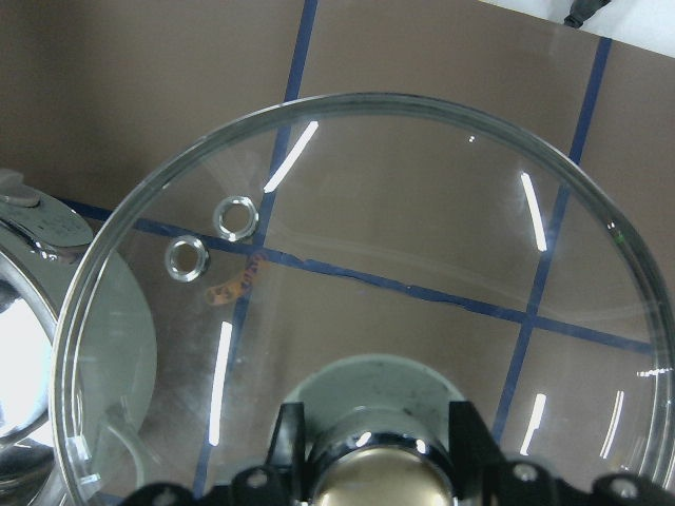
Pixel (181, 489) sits 4.2 in from the camera.
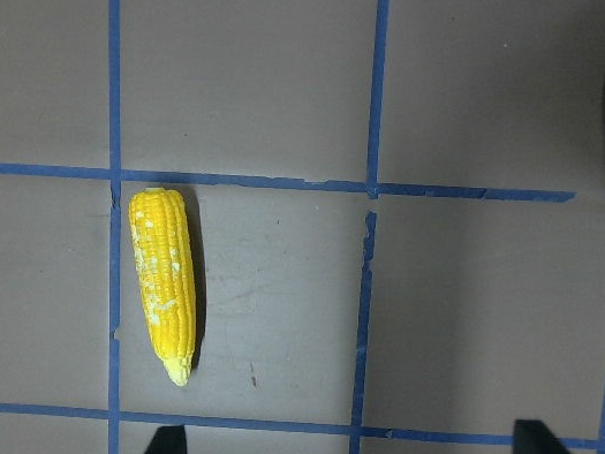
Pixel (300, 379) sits 20.2 in from the camera.
